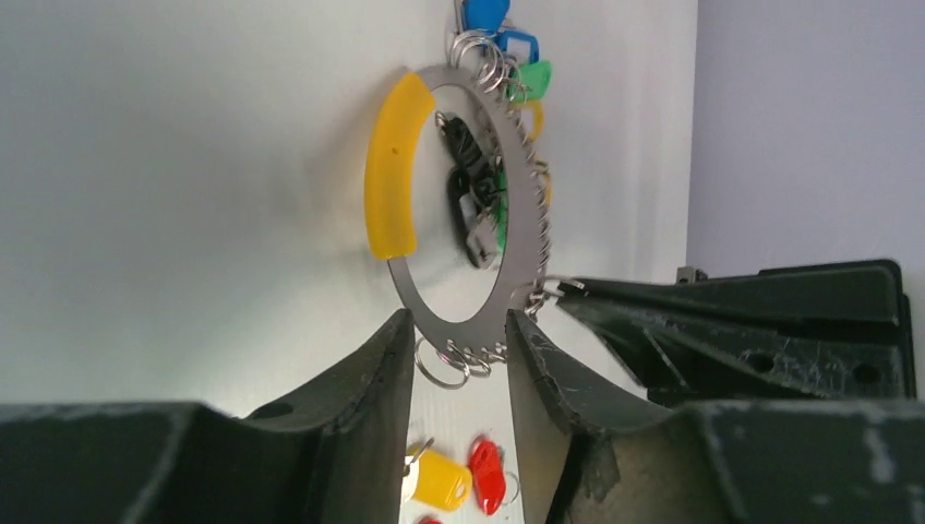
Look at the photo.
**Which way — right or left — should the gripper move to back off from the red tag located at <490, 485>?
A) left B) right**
A

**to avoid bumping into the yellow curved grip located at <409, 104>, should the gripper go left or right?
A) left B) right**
B

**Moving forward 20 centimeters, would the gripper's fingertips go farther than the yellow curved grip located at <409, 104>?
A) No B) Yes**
B

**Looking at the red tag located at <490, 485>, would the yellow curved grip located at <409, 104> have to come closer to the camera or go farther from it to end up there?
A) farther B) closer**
A

